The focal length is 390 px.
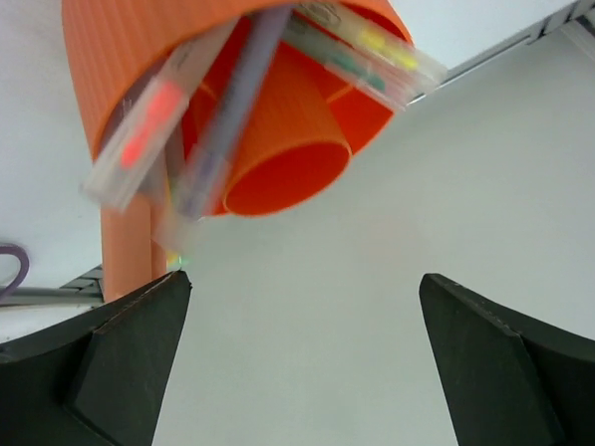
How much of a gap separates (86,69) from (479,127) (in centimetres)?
46.8

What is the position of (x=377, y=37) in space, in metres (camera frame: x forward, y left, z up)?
(0.154, -0.032, 0.074)

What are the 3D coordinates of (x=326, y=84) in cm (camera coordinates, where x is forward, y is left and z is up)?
(17.1, -1.3, 6.1)

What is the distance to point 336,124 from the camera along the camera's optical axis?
167mm

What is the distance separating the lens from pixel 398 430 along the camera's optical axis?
455 millimetres

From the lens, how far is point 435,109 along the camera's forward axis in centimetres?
50.6

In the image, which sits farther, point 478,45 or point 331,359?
point 331,359

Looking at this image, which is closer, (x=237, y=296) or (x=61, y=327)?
(x=61, y=327)

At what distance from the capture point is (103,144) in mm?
139

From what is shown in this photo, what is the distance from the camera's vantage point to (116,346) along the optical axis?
94 mm

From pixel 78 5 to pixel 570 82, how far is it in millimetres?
528

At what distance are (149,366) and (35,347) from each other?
4.5 cm

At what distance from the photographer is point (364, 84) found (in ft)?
0.534

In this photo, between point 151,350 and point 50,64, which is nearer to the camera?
point 151,350

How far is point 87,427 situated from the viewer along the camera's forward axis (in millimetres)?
82

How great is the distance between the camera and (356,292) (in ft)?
1.634
